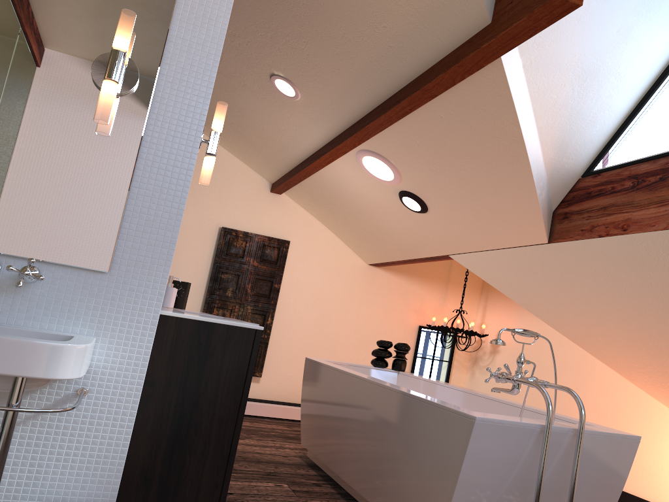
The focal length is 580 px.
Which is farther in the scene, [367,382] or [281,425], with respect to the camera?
[281,425]

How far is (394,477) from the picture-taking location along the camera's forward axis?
8.54 feet

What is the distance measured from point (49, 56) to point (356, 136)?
208 centimetres

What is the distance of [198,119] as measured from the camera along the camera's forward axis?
5.90ft

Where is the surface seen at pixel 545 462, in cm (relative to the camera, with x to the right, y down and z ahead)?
(79, 70, 217)

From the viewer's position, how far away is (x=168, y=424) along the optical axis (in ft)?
6.46

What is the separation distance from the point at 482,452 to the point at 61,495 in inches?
55.7

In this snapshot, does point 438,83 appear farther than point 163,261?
Yes

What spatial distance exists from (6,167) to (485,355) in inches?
199

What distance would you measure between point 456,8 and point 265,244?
131 inches

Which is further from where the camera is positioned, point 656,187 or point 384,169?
point 384,169

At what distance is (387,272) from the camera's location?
5800 millimetres

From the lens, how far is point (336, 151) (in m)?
3.86

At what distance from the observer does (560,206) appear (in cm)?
328

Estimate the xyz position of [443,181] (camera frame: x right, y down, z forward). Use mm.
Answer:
(655, -558, 3483)

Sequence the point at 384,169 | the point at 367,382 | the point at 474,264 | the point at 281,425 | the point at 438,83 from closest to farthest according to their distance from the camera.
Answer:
the point at 438,83
the point at 367,382
the point at 384,169
the point at 474,264
the point at 281,425

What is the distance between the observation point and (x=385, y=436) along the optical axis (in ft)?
8.98

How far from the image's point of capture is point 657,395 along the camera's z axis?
3.12 metres

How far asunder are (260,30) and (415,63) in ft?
3.31

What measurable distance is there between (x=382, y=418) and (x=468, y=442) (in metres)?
0.72

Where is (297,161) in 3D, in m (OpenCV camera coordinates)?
(-0.29, -0.89, 4.59)

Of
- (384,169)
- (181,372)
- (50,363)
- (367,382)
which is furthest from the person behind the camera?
(384,169)

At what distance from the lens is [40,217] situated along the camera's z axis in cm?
161
